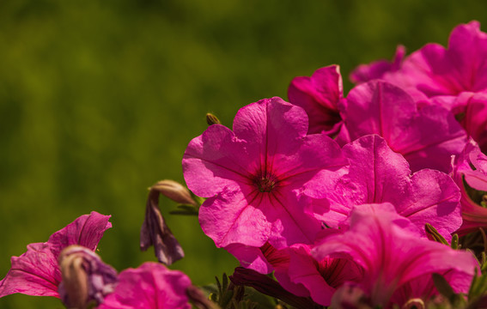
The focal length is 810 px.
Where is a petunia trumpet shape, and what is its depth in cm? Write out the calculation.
Pixel: (262, 175)
Endpoints: (200, 220), (324, 134)
Apparent span = √((324 - 200)² + (220 - 134)²) = 151 px
Actual span ≈ 6.3 cm
Distance from the camera = focal length × actual span / apparent span = 810 × 6.3 / 151 = 33.8 cm
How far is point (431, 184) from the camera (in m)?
0.33
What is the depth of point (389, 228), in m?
0.29
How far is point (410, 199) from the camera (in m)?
0.33
